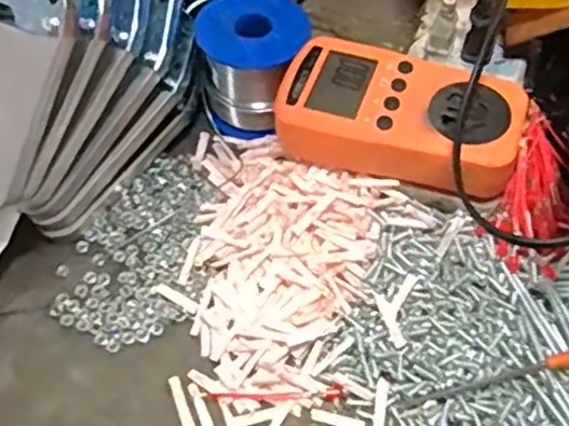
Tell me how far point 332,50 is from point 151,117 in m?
0.108

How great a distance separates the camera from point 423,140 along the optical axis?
353 mm

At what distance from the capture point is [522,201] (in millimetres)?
362

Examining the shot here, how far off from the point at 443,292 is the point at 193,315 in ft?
0.426

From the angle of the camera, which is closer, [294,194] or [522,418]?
[522,418]

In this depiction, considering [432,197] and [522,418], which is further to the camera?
[432,197]

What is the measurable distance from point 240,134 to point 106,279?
0.118m

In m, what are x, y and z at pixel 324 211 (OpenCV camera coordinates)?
(0.022, -0.001, 0.377)

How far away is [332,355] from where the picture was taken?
1.153 ft

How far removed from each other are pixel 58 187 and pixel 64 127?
3.9cm

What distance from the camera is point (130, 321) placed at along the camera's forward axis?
377 millimetres

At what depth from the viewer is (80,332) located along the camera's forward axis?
0.377 metres

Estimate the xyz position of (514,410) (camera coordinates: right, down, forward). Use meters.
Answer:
(0.109, 0.094, 0.328)

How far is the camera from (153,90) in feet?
1.292

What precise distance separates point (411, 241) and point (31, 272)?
20.7 centimetres

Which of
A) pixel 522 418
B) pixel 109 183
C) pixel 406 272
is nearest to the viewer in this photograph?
pixel 522 418

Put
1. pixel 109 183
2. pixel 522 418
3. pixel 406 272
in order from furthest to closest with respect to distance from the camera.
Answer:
pixel 109 183 → pixel 406 272 → pixel 522 418

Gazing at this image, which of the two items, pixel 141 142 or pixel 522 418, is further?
pixel 141 142

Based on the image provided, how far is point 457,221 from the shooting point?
1.203 ft

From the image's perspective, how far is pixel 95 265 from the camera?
1.304 ft

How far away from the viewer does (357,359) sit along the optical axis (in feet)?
1.164

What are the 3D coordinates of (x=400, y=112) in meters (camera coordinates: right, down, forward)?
(0.060, -0.052, 0.358)

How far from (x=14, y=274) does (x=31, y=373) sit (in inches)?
2.35
